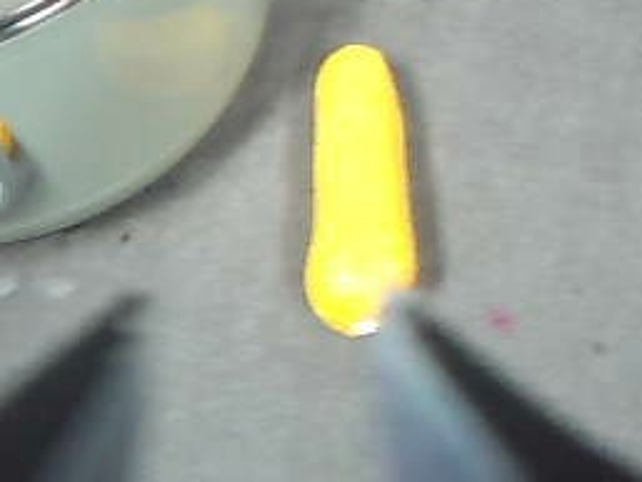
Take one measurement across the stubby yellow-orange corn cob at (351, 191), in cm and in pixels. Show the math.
True size ≈ 4.2 cm
Edge pixels: (311, 191), (415, 191)
Size in the image = 415 - 311 = 104 px
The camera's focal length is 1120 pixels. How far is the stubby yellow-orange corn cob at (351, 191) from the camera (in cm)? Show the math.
Distance = focal length · true size / size in the image = 1120 · 4.2 / 104 = 45.2 cm
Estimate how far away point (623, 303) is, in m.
0.430
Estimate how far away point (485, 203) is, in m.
0.463
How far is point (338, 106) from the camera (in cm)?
46.6
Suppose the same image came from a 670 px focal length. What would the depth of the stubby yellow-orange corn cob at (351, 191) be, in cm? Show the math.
Distance = focal length · true size / size in the image = 670 · 4.2 / 104 = 27.1 cm
